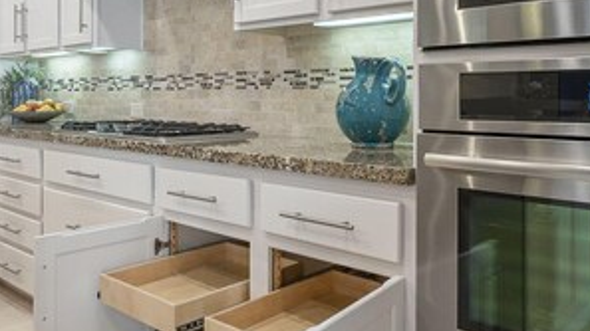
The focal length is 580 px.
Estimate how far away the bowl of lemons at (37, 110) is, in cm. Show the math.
Edge pixels: (10, 112), (65, 110)
Physical size ~ 32.2 cm
Size in pixels = sqrt((65 - 10)**2 + (112 - 110)**2) = 55 px
Depth = focal length * physical size / size in pixels = 580 * 32.2 / 55 = 339.6 cm
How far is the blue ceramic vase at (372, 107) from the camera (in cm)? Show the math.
Edge pixels: (372, 56), (372, 147)
Physical size ~ 28.6 cm
Size in pixels = 147 - 56 = 91 px
Depth = focal length * physical size / size in pixels = 580 * 28.6 / 91 = 182.3 cm
